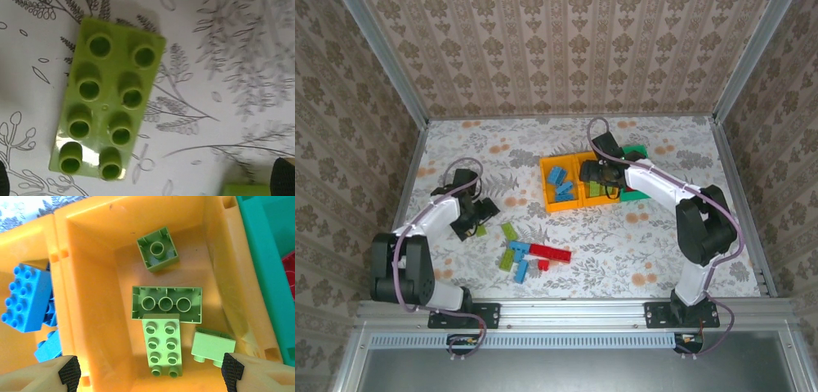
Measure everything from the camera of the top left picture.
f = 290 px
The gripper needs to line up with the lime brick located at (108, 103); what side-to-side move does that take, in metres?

0.011 metres to the left or so.

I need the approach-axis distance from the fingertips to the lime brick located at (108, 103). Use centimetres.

Something like 2.4 centimetres.

